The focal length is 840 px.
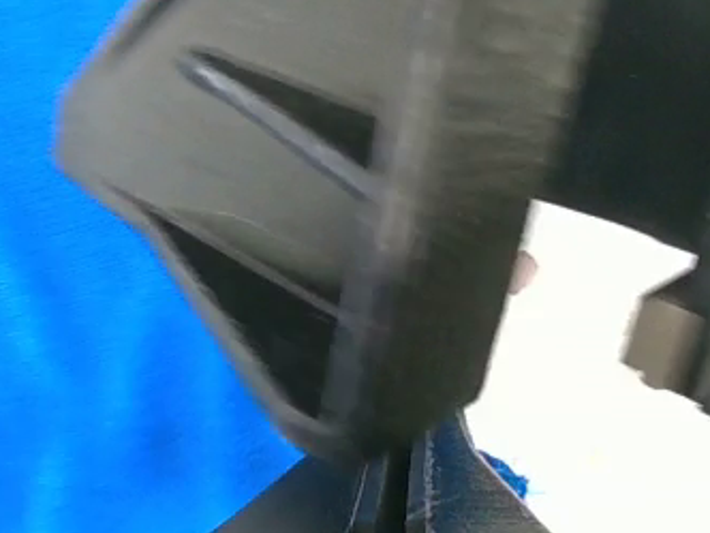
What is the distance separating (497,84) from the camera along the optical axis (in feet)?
0.212

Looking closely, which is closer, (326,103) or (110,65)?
(326,103)

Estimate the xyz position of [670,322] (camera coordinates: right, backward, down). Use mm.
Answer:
(31, -78, 5)

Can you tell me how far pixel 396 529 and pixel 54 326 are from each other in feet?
0.406

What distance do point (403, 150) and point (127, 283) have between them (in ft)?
0.437

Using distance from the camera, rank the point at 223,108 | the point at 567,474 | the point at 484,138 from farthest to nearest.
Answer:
the point at 567,474 → the point at 223,108 → the point at 484,138

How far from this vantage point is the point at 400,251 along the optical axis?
0.065 m

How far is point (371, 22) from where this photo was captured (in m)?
0.081

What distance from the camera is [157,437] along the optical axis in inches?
7.85

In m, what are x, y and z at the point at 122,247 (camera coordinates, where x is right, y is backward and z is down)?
(-0.048, -0.183, -0.004)

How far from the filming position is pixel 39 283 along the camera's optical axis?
18.5 centimetres

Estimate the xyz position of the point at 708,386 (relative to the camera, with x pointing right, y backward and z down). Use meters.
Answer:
(0.036, -0.081, 0.012)

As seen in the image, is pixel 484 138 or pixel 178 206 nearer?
pixel 484 138

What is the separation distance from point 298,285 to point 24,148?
10.5 centimetres

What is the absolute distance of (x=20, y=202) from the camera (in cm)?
17.9

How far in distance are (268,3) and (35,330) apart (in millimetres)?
123

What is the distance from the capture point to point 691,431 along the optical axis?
0.221 metres

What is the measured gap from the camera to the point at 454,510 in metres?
0.087

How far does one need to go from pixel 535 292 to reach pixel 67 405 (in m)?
0.112

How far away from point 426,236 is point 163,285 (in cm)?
12.8

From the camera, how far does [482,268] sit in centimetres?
7.5

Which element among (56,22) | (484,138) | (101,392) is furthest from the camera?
(101,392)
